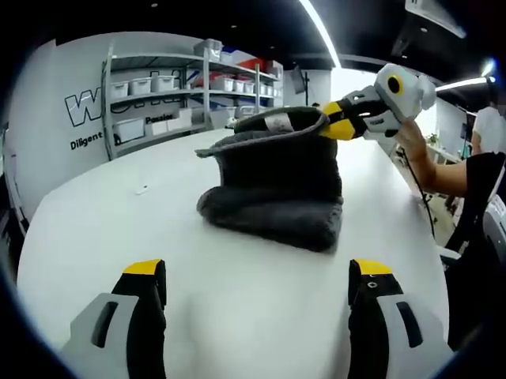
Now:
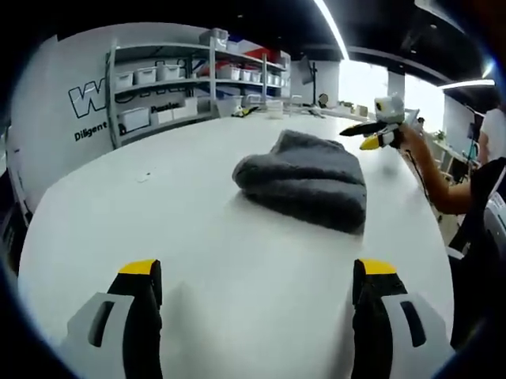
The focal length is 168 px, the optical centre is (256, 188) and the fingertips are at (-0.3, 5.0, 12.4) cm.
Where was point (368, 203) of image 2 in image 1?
[345, 216]
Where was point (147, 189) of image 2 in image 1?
[143, 200]
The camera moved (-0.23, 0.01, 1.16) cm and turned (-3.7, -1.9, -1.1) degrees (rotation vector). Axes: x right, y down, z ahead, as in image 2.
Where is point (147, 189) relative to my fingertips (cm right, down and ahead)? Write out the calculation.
Same point in image 1: (143, 200)
Lens distortion: too large to triangulate
Depth ≈ 27.8 cm
Right of the camera ≈ -21.2 cm
Down from the camera ≈ 0.0 cm
Offset = (right, down, depth) - fingertips = (-21.2, 0.0, 27.8) - (-0.3, 5.0, 12.4) = (-20.9, -5.0, 15.4) cm
Between the fingers? no
